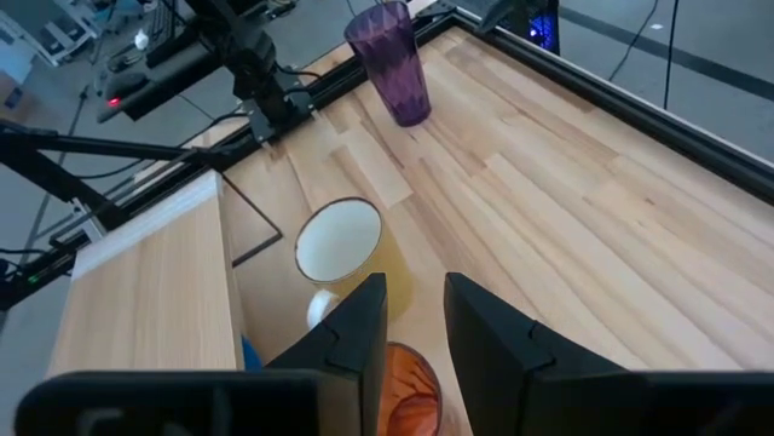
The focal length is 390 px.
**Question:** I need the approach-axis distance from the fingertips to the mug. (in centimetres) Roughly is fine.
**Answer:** 24 cm

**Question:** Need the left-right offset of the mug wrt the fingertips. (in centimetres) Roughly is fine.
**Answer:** left by 5 cm

